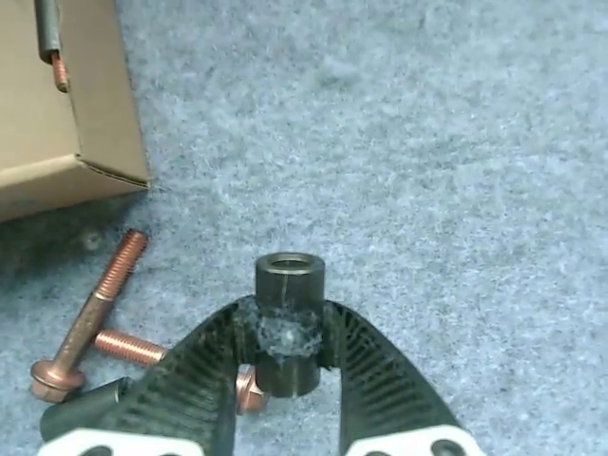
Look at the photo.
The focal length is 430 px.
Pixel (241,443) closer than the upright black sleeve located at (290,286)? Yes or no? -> no
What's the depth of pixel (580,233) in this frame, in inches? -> 6.8 in
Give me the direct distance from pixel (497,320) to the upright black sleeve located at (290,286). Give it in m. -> 0.108 m
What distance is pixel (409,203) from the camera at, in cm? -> 17.6 cm
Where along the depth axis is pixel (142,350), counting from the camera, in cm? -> 17.2 cm
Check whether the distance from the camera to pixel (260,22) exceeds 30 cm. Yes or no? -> no
